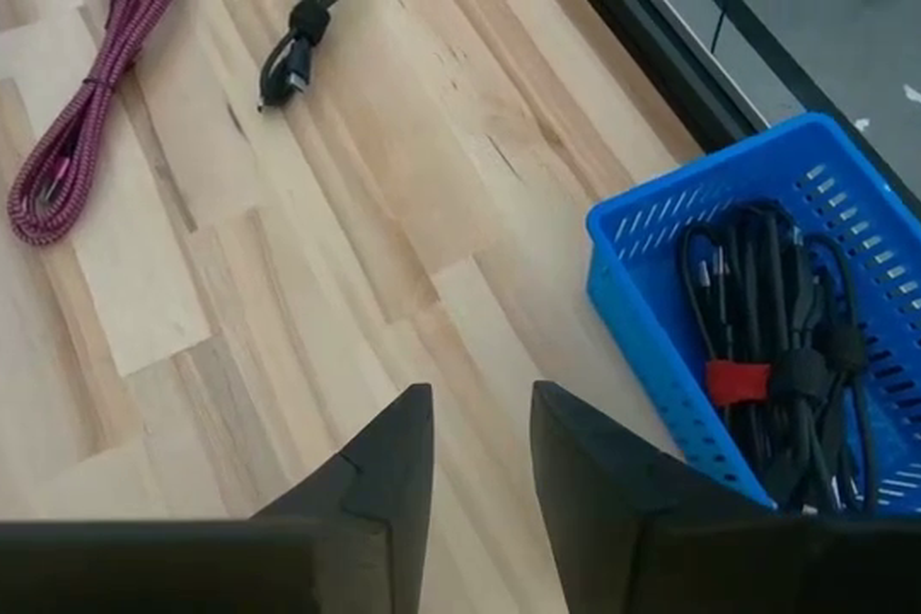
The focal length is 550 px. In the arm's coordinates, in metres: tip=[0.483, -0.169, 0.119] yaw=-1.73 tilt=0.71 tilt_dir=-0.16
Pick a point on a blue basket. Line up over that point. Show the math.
Blue basket: at (797, 164)
Going straight down, the gripper lands at: (457, 462)
Gap right in the image ≈ 0.140 m
Gap up in the image ≈ 0.117 m
Image right, in the arm's axes = (cos(yaw), sin(yaw)) = (cos(-1.73), sin(-1.73)) = (-0.159, -0.987)
Image up, in the arm's axes = (-sin(yaw), cos(yaw)) = (0.987, -0.159)
Move = gap right × image right + gap up × image up = 0.140 × (-0.159, -0.987) + 0.117 × (0.987, -0.159) = (0.093, -0.157) m
Goal = tip + move = (0.483, -0.169) + (0.093, -0.157) = (0.576, -0.326) m
Distance to move = √(0.093² + (-0.157)²) = 0.182 m
Already lined up (within 0.02 m)? 0.182 ≥ 0.02, so no
